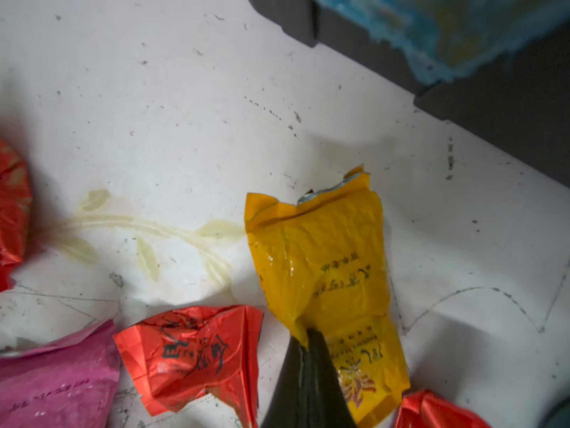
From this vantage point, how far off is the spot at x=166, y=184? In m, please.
0.14m.
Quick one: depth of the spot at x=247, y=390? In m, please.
0.10m.
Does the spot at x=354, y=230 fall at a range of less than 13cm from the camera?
Yes.
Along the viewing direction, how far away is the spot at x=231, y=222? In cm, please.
14cm.
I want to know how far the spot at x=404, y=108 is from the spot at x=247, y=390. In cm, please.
14cm.
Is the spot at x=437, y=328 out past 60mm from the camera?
Yes.
